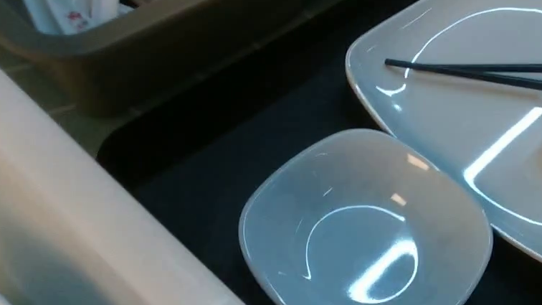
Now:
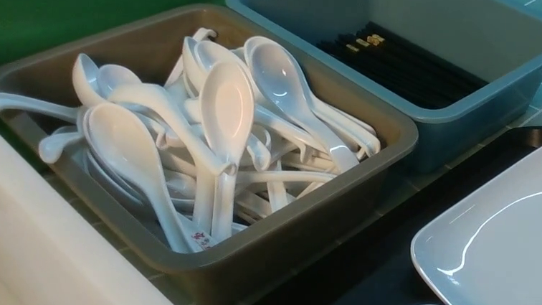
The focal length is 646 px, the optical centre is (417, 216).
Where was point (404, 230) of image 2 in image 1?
[336, 40]
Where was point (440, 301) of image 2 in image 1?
[377, 126]
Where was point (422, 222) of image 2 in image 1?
[359, 31]
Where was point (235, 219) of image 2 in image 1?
[123, 0]
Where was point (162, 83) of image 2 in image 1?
out of view
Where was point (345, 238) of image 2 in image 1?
[264, 41]
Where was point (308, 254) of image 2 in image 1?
[218, 56]
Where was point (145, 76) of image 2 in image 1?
out of view
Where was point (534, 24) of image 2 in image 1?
out of view
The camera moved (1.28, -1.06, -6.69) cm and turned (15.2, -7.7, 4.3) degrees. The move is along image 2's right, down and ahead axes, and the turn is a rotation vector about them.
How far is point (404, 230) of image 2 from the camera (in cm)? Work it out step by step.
Match in image 1: (336, 40)
Lens distortion: small
With the camera's turn undone = (336, 40) rotated by (-15.2, 7.7, -4.3) degrees = (419, 219)
Disparity in x = 419 - 404 = 15 px
Pixels from centre = 419 - 417 = 2 px
Depth = (focal length × move right - pixels from centre × move ahead) / disparity = (646 × 1.28 - 2 × (-6.69)) / 15 = (826.88 - (-13.38)) / 15 = 840.26 / 15 = 56.0 cm
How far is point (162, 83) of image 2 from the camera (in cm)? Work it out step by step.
Match in image 1: out of view, so can't triangulate
Estimated depth ≈ 66.0 cm
